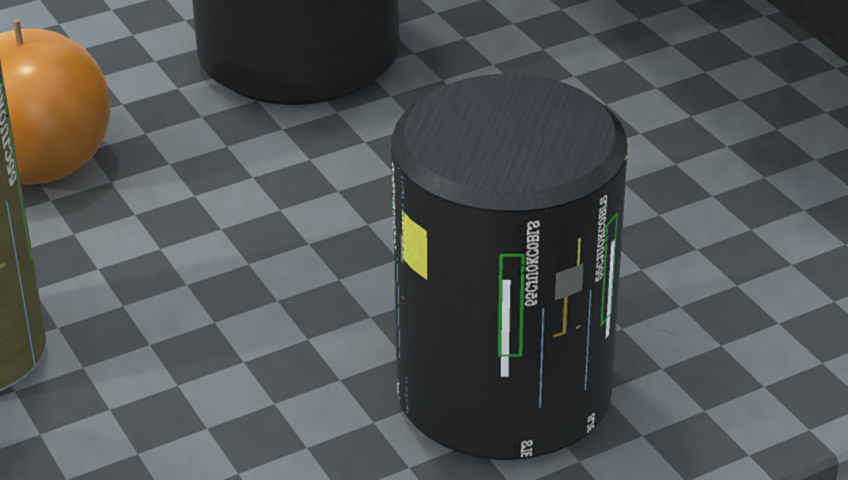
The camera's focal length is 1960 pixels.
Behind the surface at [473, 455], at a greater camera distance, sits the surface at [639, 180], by 13.1 cm.
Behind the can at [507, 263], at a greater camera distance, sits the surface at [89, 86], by 16.1 cm.
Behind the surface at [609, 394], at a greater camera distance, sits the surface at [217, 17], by 14.4 cm.
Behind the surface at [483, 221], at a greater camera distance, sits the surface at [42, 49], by 16.6 cm.
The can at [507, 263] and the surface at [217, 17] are 25.7 cm apart.
